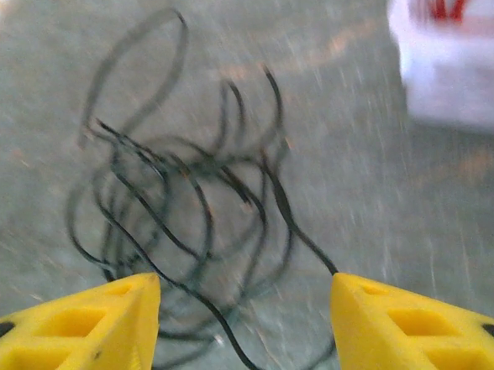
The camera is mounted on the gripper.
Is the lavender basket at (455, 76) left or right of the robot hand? I'd say right.
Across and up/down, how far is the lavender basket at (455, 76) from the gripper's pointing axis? Shift 85 millimeters to the right and 47 millimeters up.
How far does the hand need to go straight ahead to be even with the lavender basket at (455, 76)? About 66 millimeters along the axis.
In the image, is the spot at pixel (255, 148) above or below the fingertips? The spot at pixel (255, 148) appears above the fingertips in the image.
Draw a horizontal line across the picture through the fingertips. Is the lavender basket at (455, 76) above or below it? The lavender basket at (455, 76) appears above the fingertips in the picture.
